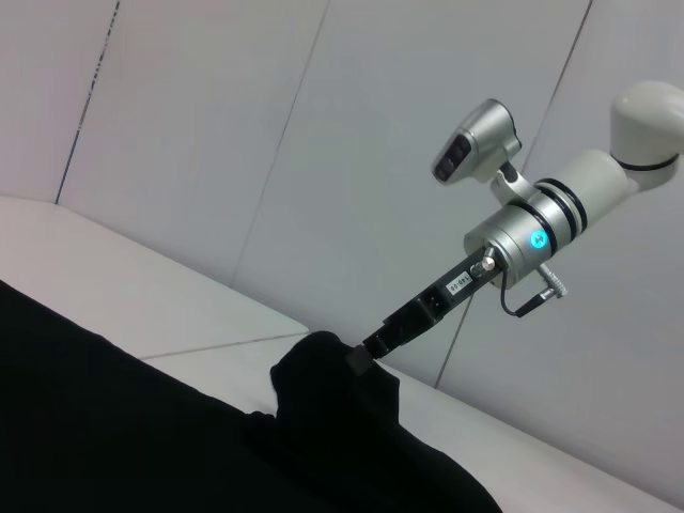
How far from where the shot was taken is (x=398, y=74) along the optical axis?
3.076ft

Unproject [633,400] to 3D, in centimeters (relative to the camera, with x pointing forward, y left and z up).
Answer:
(83.7, -38.0, -17.8)

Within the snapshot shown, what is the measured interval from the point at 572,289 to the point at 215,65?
637 millimetres

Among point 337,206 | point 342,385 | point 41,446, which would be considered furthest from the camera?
point 337,206

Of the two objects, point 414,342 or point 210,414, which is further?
point 414,342

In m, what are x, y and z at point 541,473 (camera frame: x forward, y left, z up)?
(0.728, -0.229, -0.237)

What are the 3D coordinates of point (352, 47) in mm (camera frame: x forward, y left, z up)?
(961, -26, 313)

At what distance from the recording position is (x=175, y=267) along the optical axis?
3.403 ft

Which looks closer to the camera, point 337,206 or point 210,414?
point 210,414

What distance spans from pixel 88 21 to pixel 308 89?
389mm

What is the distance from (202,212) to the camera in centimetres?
106.0

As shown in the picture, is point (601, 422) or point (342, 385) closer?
point (342, 385)

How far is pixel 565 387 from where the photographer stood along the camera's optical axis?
0.865 metres

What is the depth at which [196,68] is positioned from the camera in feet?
3.457

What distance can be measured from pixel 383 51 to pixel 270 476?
66.1 centimetres

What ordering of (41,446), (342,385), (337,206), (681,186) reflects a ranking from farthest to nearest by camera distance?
(337,206) > (681,186) > (342,385) > (41,446)

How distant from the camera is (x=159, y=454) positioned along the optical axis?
0.466 m

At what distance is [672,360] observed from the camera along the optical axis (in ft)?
2.696

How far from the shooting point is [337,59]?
0.970 meters

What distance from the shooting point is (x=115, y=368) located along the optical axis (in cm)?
58.4

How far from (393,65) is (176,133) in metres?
0.374

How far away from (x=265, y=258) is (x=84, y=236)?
278 millimetres

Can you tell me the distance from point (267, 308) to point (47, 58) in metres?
0.527
